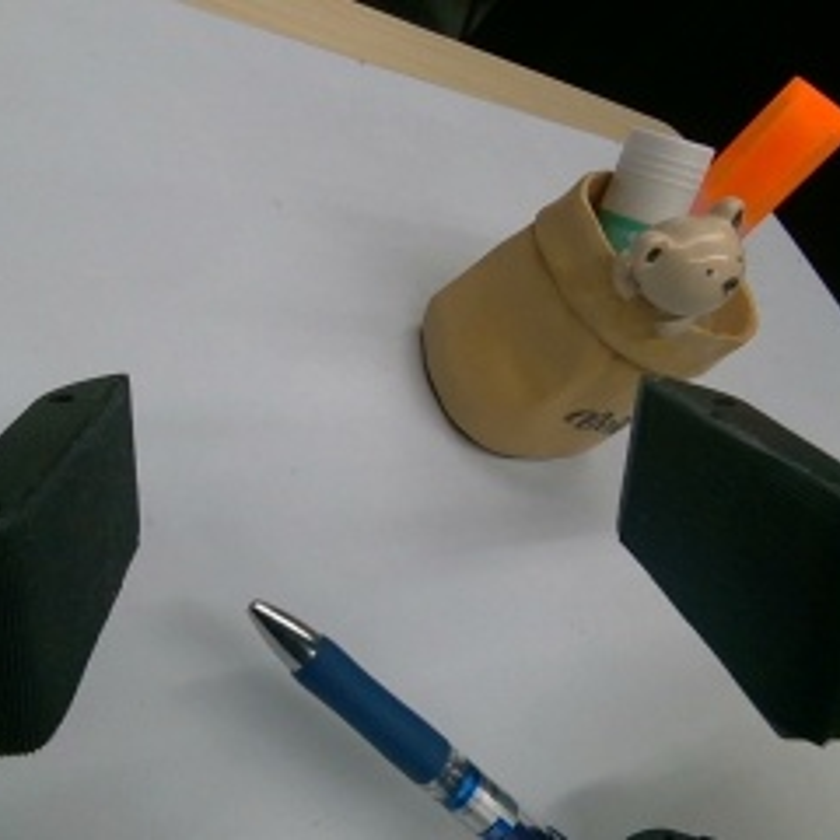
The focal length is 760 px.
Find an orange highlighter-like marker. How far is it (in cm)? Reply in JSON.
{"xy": [792, 134], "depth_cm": 22.5}
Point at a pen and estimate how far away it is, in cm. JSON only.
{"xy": [330, 673], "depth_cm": 16.7}
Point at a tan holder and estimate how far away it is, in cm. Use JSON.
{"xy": [540, 348], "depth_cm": 23.2}
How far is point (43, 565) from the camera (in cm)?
7.4
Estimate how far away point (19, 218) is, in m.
0.213
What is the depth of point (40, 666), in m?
0.074
